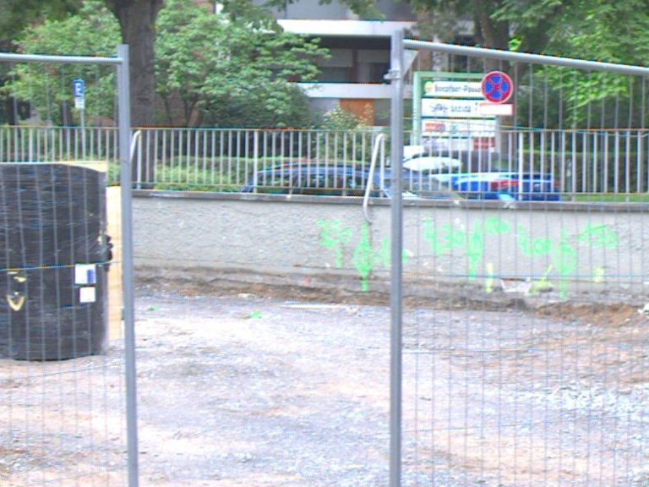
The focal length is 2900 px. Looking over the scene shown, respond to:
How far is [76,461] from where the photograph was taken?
50.9 feet

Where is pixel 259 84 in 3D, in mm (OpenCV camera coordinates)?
(-1586, -3841, 70661)

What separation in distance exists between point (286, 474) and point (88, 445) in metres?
1.98

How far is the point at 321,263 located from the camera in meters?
32.5

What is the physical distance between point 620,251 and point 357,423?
1191cm

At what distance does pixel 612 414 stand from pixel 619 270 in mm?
11400

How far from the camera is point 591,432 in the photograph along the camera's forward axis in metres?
17.1

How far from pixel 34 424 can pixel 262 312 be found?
35.0 ft

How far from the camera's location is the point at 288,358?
76.4 feet

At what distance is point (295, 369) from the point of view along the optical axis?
21.7 meters

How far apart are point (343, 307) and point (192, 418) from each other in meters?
10.4

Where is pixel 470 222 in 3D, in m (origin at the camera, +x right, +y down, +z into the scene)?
(1.55, -0.22, 30.94)

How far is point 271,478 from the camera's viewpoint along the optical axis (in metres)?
14.7

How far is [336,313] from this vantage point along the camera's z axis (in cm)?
2791

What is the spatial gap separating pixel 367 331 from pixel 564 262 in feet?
15.3

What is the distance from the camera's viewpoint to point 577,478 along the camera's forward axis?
14966 mm

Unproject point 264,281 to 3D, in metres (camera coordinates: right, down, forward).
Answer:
(-0.69, 0.43, 33.26)

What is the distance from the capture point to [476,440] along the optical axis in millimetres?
16738
